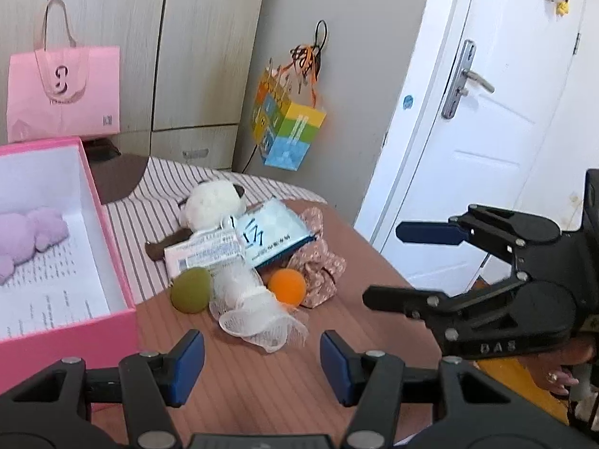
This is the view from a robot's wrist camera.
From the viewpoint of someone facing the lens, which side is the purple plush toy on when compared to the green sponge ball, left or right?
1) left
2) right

2

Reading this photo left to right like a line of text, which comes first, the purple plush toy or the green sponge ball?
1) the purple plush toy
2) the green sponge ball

1

